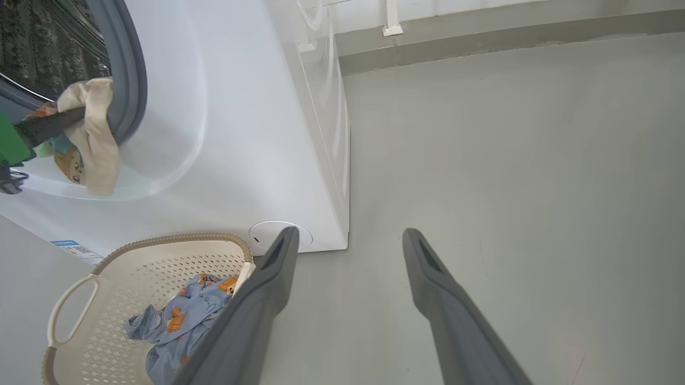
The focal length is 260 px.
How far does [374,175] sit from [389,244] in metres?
0.18

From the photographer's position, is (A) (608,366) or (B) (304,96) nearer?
(B) (304,96)

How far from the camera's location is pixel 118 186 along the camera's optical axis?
377 millimetres

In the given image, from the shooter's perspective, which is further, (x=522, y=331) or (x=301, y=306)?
(x=301, y=306)

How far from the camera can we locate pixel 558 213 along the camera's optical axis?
454mm

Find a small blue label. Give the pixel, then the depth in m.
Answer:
(75, 248), 0.495 m

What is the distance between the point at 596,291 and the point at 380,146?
1.557 ft

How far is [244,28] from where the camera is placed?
0.20 m

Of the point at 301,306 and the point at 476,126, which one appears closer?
the point at 301,306

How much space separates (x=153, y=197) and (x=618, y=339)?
2.157 feet

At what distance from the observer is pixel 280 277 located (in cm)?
7.7

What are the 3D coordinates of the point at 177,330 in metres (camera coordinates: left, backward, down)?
(0.267, -0.423, 0.225)

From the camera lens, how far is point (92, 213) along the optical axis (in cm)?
40.2

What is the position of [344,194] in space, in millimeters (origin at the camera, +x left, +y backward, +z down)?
(-7, -485, 4)

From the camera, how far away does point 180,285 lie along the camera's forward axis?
0.49 metres

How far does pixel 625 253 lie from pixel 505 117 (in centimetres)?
38.3

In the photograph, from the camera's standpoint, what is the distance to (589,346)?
328 mm

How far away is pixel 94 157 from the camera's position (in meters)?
0.28
